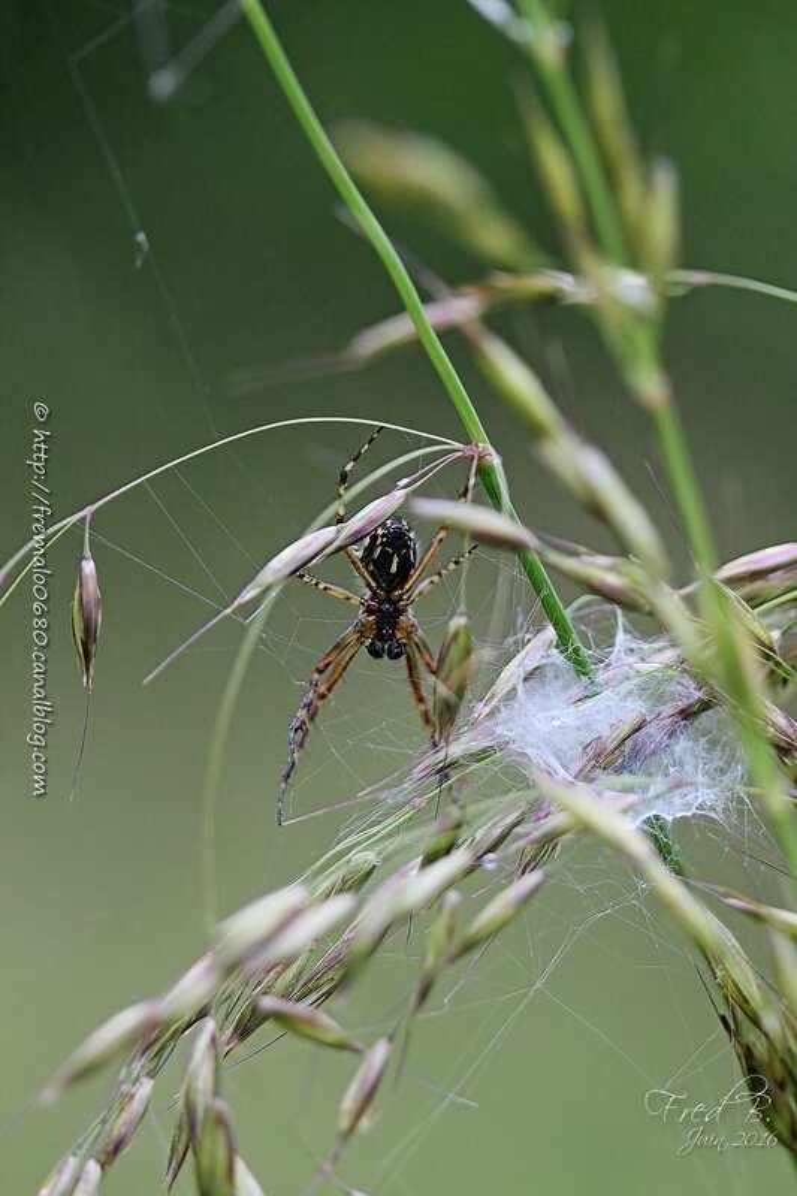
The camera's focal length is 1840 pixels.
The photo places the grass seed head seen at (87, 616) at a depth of 12 cm.
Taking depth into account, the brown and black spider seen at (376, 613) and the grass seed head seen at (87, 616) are 4 cm apart.
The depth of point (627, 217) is 9 cm.
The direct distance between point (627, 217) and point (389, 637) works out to 7 cm.
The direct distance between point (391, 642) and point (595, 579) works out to 5 cm.
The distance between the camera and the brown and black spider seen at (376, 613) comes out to 15 cm.
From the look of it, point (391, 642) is 15 cm from the camera.
